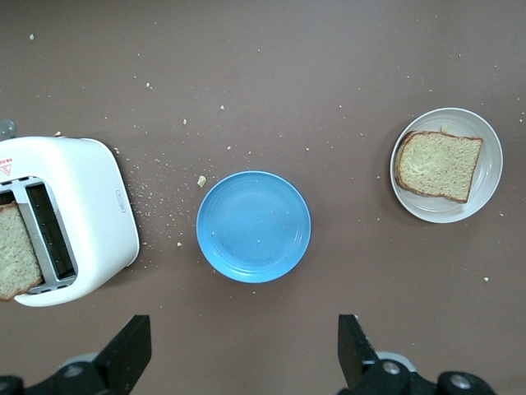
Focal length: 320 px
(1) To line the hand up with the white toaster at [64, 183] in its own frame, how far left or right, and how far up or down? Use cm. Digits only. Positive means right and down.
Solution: -24.4, -6.4
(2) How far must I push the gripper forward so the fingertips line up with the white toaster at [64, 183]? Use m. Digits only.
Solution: 0.241
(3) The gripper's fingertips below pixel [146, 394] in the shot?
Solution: Nope.
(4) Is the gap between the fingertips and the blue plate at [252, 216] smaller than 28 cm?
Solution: Nope.
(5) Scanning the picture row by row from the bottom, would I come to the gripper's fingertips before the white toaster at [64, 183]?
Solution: Yep.
